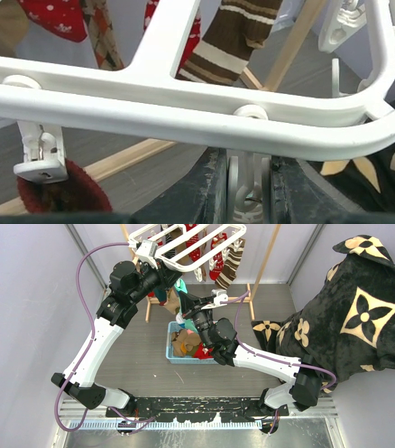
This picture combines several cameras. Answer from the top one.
How much distance separates the camera from the white clip at (245,213)?
13.0 cm
Can you measure the point at (336,186) to the white clip at (245,213)?
59.9 cm
From where this photo was taken, how far away is the point at (135,184)?
62.7 cm
Give me the range from the camera to the point at (167,147).
67.3 cm
what is distance of the point at (42,84) to the camera
12.9 cm
please estimate depth for the point at (259,21)
45.4 cm
Could you estimate how far the point at (54,24) is from the camera?
53.5 cm
How far away does the point at (336,186) sit from the point where this was shot?
67.3 cm
